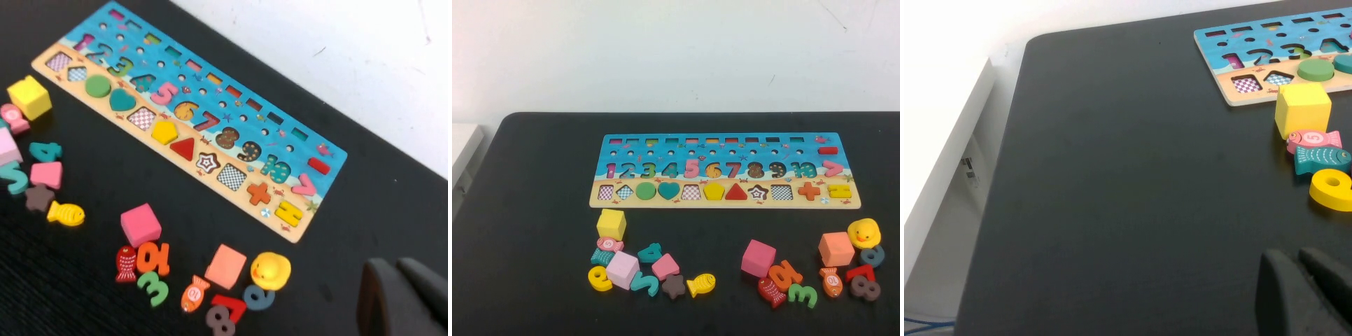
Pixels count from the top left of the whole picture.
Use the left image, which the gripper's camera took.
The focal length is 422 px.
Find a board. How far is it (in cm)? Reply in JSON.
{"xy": [316, 158], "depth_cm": 66.5}
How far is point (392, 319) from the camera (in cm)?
8.2
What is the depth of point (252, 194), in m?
0.605
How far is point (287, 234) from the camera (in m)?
0.590
